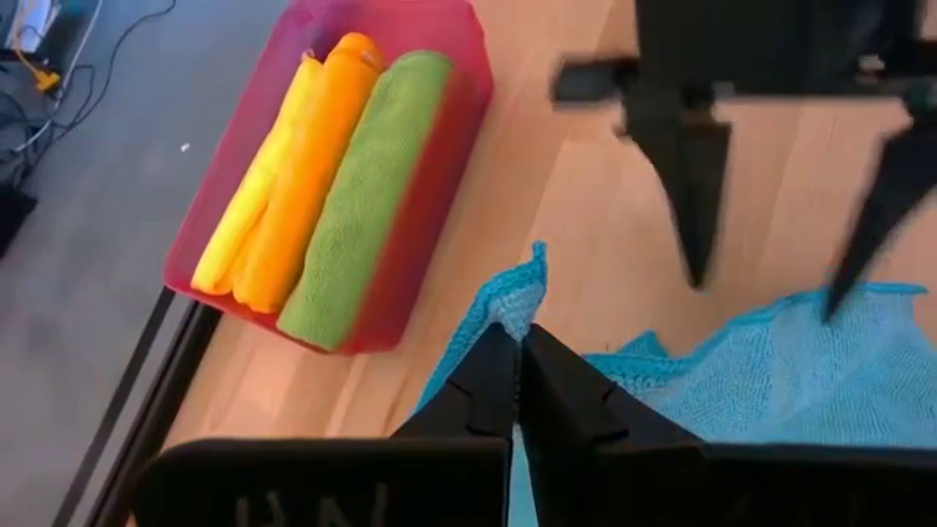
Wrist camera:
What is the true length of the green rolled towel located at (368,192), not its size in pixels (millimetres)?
roughly 205 millimeters
